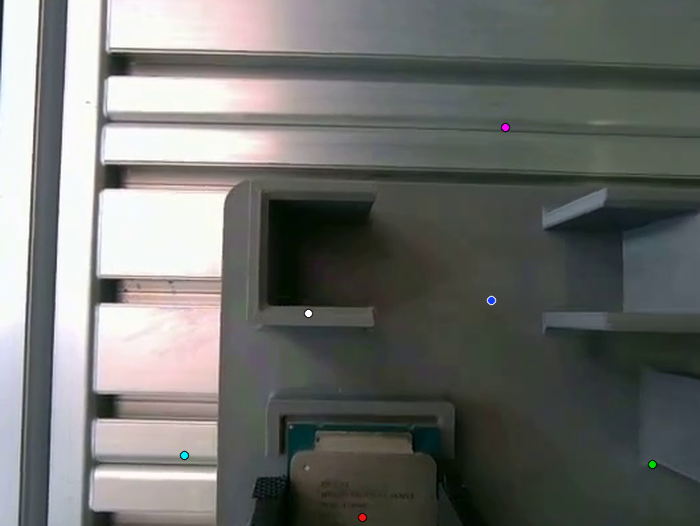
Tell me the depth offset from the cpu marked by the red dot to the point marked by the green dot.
around 3.0 centimeters
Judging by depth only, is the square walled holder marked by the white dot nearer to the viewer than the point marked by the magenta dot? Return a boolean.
true
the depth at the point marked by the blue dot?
around 17.8 centimeters
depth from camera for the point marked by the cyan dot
around 17.6 centimeters
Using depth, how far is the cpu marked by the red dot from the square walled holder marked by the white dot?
around 6.1 centimeters
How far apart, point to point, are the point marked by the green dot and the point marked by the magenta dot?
around 12.5 centimeters
